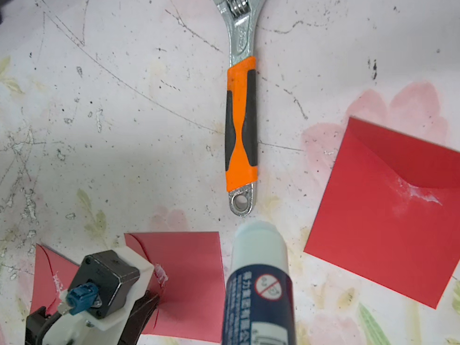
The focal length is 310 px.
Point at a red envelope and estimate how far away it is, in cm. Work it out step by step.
Location: (408, 192)
Edge pixels: (377, 283), (428, 142)
Apparent size = sqrt((428 - 377)^2 + (283 - 142)^2) = 150 px
True size: about 10.9 cm
Depth = focal length * true size / apparent size = 310 * 10.9 / 150 = 22.5 cm
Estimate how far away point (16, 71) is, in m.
0.340
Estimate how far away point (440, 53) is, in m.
0.215
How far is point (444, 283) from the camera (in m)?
0.241
